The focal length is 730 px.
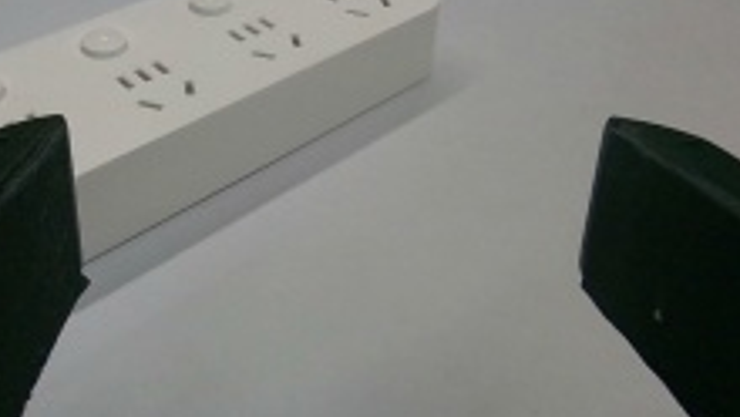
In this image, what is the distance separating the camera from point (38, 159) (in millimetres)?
90

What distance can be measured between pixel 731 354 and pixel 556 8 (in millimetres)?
276

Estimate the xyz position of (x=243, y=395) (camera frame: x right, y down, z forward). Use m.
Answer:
(-0.030, 0.045, 0.173)

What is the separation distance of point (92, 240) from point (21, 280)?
4.56 inches

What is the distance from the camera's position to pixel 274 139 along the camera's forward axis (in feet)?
0.755

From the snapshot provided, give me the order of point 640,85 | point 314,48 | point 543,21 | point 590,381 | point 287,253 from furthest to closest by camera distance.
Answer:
point 543,21 → point 640,85 → point 314,48 → point 287,253 → point 590,381

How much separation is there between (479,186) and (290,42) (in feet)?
0.250

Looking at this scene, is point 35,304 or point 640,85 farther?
point 640,85

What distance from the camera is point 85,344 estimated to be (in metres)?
0.177

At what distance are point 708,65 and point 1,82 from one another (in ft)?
0.876

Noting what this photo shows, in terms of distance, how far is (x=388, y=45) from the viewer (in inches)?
9.89

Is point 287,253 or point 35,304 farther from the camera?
point 287,253

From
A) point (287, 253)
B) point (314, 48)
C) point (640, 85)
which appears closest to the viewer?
point (287, 253)

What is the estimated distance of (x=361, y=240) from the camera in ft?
0.708

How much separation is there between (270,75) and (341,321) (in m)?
0.078

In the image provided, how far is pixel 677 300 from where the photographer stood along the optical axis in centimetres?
9.4

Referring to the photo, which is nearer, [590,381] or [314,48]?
[590,381]

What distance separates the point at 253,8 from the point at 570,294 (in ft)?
0.453

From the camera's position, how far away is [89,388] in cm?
16.9

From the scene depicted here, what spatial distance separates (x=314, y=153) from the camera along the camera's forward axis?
24.3cm

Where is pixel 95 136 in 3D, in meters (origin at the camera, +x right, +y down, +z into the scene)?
(-0.075, -0.020, 0.191)

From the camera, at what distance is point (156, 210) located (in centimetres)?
20.6

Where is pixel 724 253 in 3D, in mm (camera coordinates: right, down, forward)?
(39, 5, 86)
